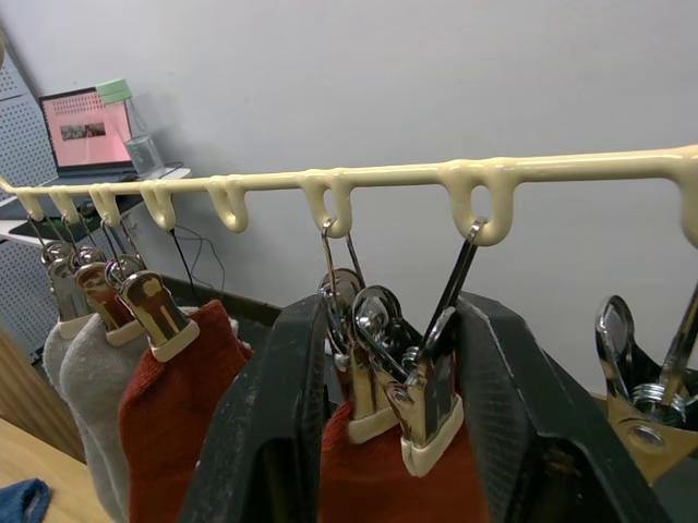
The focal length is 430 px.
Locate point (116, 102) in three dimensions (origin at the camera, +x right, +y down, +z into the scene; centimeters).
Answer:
(-55.0, -37.7, 99.6)

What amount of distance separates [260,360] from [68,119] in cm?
128.1

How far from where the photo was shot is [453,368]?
0.322 ft

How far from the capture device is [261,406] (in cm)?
6.4

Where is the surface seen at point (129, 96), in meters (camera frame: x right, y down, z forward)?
(-0.511, -0.385, 0.980)

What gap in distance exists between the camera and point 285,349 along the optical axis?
7.4cm

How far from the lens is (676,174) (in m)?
0.081

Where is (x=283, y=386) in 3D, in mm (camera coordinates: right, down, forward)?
(-10, 19, 67)

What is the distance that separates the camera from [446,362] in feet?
0.314

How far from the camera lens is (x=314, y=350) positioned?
7.7cm

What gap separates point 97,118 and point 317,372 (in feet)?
3.980

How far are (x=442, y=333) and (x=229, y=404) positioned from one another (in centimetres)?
4.6

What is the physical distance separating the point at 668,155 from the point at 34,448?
59.7cm

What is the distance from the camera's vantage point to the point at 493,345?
7.4 centimetres

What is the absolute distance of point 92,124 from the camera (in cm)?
105.9

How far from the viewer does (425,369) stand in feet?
0.312
